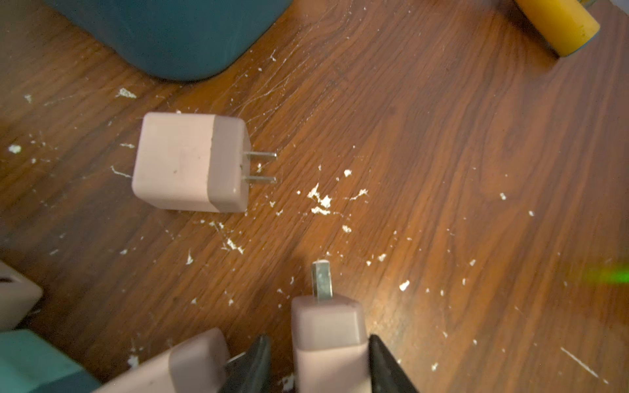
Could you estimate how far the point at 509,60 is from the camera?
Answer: 19.3 centimeters
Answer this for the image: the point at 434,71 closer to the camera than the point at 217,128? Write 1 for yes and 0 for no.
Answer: 0
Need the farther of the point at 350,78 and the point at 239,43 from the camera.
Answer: the point at 350,78
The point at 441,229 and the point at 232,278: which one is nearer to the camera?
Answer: the point at 232,278
